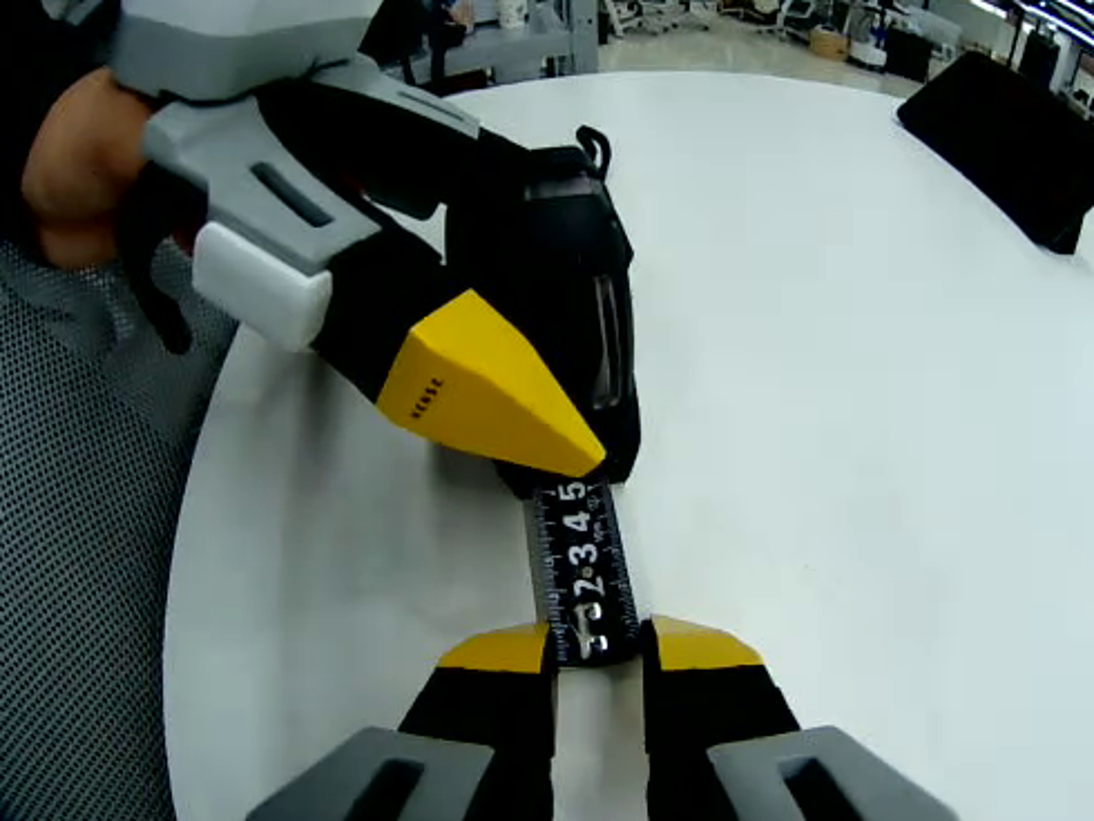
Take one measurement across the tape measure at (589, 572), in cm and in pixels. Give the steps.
Real size: about 2.4 cm
Edge pixels: (536, 583), (626, 565)
Apparent size = sqrt((626 - 536)^2 + (583 - 565)^2) = 92 px
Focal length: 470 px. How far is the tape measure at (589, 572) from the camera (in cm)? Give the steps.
Depth = focal length * real size / apparent size = 470 * 2.4 / 92 = 12.3 cm
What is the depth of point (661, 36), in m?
3.090
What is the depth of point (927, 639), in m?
0.110
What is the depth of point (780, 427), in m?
0.159
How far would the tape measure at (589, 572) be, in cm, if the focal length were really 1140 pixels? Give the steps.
Depth = focal length * real size / apparent size = 1140 * 2.4 / 92 = 29.7 cm
